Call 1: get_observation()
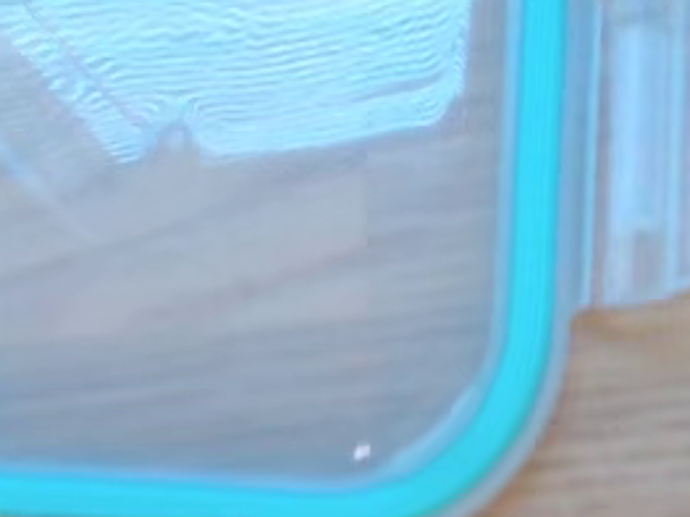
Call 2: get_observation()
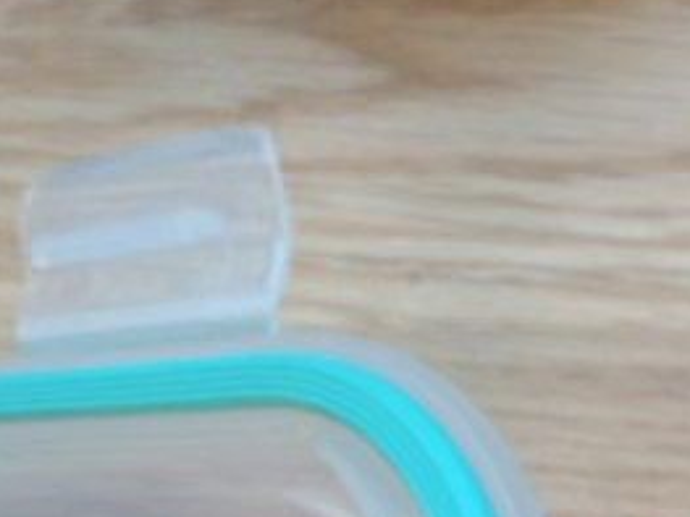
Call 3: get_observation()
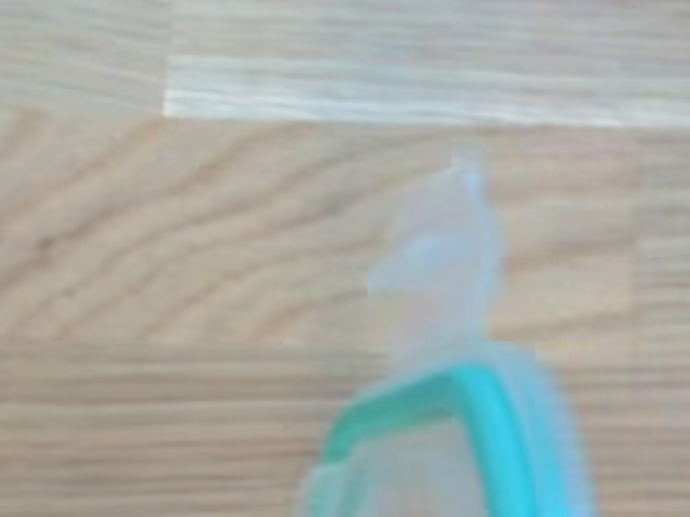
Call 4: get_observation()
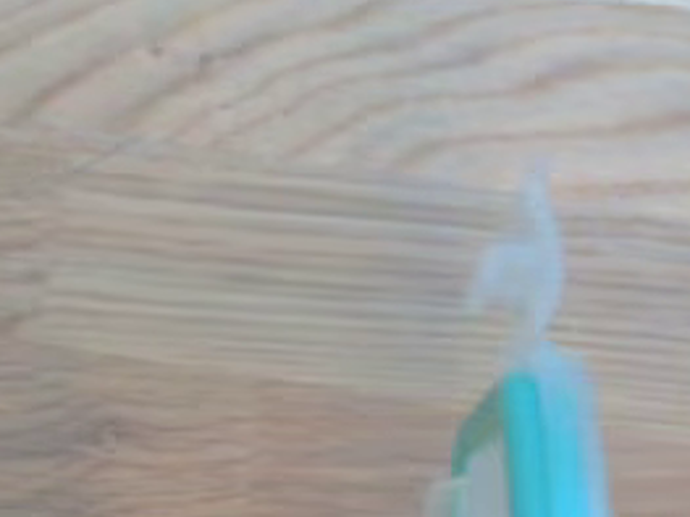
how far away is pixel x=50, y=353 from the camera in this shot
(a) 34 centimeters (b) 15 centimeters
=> (a) 34 centimeters
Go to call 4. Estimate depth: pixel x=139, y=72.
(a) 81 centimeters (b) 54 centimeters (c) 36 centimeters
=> (c) 36 centimeters
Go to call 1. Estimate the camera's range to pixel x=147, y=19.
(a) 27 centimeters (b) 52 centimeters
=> (a) 27 centimeters
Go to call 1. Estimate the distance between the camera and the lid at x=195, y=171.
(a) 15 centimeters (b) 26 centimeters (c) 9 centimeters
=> (b) 26 centimeters
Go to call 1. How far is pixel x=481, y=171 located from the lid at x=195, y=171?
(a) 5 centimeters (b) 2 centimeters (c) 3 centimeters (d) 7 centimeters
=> (a) 5 centimeters
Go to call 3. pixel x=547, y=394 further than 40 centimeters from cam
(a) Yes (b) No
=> (b) No
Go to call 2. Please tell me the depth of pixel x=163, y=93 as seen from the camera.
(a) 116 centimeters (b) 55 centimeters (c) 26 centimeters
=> (c) 26 centimeters
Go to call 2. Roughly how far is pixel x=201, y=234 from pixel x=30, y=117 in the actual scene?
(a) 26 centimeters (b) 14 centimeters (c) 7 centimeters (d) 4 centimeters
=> (d) 4 centimeters
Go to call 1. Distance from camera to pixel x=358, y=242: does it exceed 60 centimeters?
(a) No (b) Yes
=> (a) No
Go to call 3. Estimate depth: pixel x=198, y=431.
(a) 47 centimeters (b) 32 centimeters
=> (b) 32 centimeters
